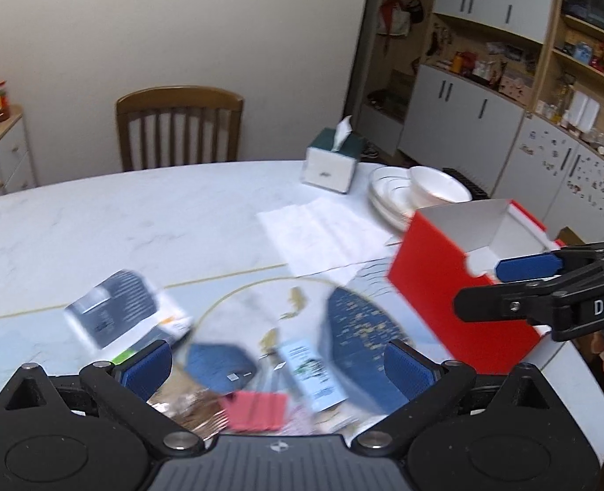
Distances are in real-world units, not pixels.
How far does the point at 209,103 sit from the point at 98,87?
0.41m

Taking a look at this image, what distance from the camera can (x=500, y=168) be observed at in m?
1.85

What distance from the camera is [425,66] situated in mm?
2233

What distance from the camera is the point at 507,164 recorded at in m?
1.80

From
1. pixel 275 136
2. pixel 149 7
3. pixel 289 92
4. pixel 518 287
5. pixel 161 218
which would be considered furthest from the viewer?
pixel 275 136

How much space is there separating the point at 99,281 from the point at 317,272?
27.2 centimetres

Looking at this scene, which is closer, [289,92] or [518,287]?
[518,287]

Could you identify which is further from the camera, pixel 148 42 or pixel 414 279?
pixel 148 42

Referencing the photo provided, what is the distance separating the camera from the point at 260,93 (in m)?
1.18

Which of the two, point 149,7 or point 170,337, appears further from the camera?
point 149,7

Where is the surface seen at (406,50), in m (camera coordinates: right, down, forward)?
(0.941, -1.713, 2.439)

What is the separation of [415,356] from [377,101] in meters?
3.15

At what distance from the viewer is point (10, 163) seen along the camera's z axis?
0.69m

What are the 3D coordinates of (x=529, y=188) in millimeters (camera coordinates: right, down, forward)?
(1420, -373, 1684)

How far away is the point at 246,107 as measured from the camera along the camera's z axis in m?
1.20

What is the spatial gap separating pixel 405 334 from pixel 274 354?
157 millimetres

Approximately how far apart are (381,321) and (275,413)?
180 millimetres

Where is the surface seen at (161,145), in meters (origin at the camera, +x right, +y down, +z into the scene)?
(-0.519, -0.380, 1.123)

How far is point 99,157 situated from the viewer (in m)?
1.03

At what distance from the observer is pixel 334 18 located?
1.09m

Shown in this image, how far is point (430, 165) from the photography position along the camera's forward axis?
2411 mm

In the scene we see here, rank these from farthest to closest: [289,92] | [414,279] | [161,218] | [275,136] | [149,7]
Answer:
1. [275,136]
2. [289,92]
3. [149,7]
4. [161,218]
5. [414,279]

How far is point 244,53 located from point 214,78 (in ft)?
0.48
